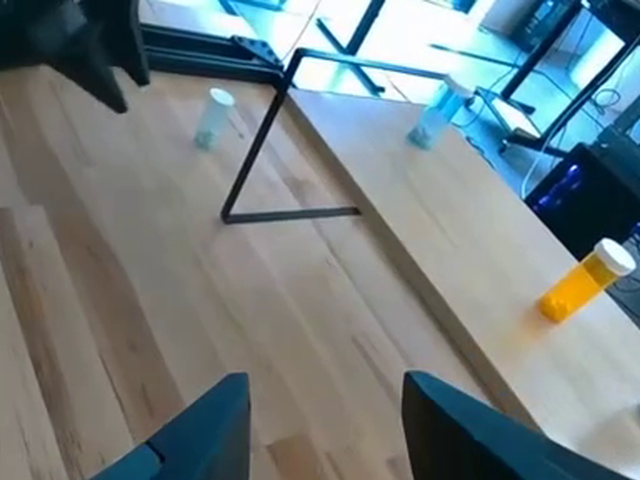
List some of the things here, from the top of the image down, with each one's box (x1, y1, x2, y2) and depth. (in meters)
1. black metal bracket: [220, 48, 443, 225]; 0.430 m
2. translucent blue bottle: [408, 75, 475, 150]; 0.472 m
3. small clear vial: [193, 88, 235, 150]; 0.565 m
4. clear plastic bottle: [537, 238, 635, 322]; 0.340 m

